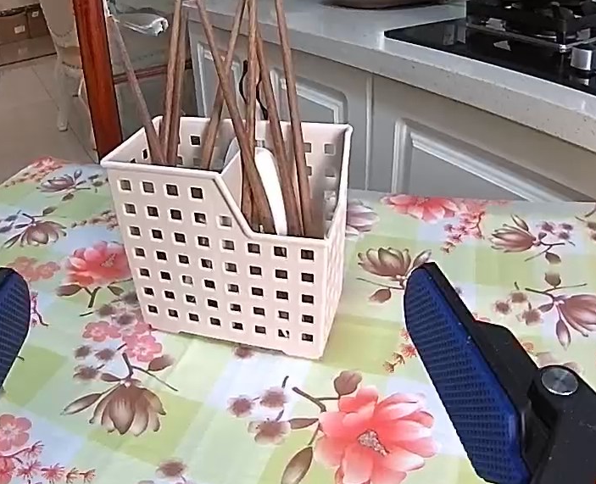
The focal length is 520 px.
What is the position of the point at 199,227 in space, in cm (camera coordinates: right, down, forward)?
(-6.2, -0.9, 32.7)

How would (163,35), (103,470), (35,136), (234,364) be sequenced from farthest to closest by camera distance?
(35,136) → (163,35) → (234,364) → (103,470)

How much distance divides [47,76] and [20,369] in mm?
3987

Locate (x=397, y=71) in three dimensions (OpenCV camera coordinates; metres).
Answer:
(0.151, -0.244, 0.734)

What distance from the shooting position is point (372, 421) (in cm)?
32.8

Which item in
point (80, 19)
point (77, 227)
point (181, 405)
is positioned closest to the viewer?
point (181, 405)

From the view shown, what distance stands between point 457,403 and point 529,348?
1.019 feet

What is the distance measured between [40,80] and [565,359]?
4.164 meters

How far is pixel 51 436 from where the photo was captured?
1.010 feet

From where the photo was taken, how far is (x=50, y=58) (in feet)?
13.717

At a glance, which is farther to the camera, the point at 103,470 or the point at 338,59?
the point at 338,59

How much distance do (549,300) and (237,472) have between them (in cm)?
28.4

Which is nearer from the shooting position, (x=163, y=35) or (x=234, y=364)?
(x=234, y=364)

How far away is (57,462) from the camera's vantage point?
0.290 meters

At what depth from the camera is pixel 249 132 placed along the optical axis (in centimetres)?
35.0

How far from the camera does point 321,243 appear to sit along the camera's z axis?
1.021 ft

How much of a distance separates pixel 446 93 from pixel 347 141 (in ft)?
1.283

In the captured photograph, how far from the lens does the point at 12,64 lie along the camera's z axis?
163.33 inches

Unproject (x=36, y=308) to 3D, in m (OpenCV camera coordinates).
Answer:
(-0.224, 0.066, 0.415)

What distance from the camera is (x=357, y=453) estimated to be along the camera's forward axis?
0.308 meters

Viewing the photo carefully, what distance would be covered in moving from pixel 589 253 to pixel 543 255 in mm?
53

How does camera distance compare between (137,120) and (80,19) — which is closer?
(80,19)

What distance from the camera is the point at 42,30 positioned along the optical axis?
4909 millimetres
